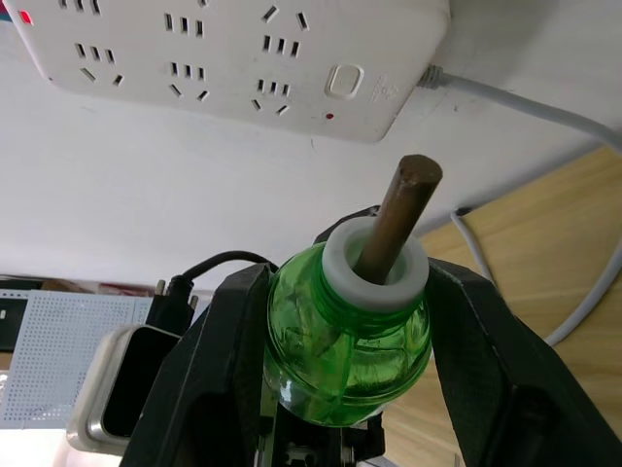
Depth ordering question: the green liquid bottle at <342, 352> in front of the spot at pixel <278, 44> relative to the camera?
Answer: Yes
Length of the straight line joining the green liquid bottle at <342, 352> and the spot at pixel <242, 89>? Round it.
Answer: Roughly 17 centimeters.
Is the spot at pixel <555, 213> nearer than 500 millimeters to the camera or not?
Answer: Yes
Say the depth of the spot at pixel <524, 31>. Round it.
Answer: Its depth is about 20 centimeters.
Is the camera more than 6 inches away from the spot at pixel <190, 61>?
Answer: Yes
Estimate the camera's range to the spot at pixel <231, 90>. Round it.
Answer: 21 centimeters from the camera.
